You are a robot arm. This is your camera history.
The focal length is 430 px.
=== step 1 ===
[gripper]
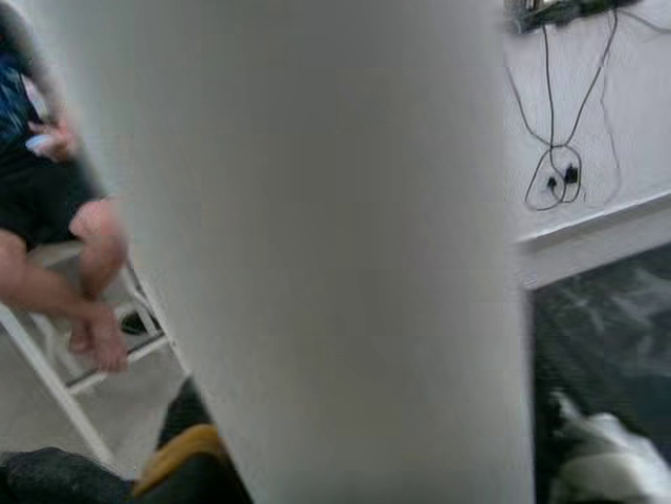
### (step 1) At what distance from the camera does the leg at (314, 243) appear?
4.7cm

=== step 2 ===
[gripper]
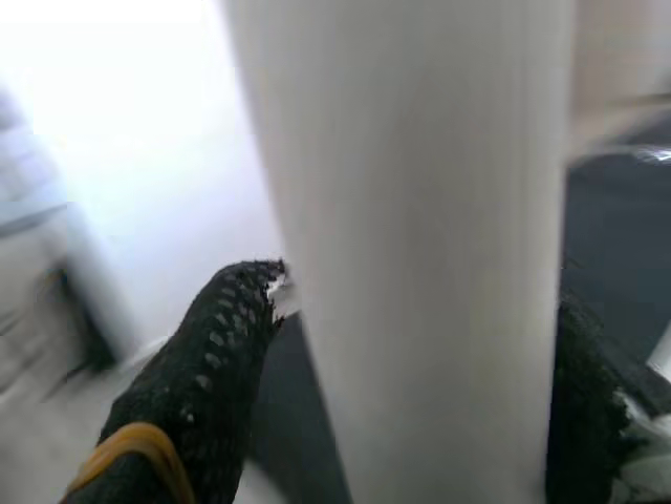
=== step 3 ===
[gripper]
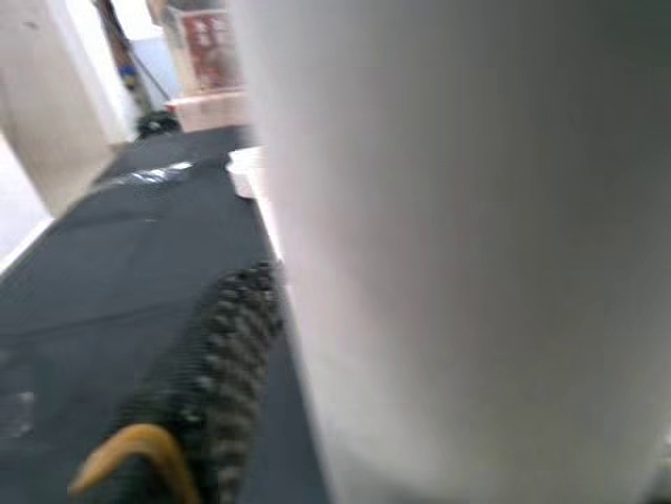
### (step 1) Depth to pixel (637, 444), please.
6.3cm

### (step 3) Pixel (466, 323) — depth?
5.1cm

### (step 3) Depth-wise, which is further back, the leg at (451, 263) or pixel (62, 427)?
pixel (62, 427)

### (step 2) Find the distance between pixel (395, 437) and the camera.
6.2cm

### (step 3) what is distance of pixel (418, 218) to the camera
4.6cm

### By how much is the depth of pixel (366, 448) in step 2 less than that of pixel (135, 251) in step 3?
37.8cm

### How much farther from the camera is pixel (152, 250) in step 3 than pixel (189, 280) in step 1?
38.9cm

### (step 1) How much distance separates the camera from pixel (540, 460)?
6.9cm

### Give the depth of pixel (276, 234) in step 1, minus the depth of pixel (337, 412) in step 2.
-2.3cm

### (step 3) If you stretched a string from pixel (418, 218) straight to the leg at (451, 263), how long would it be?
0.7cm

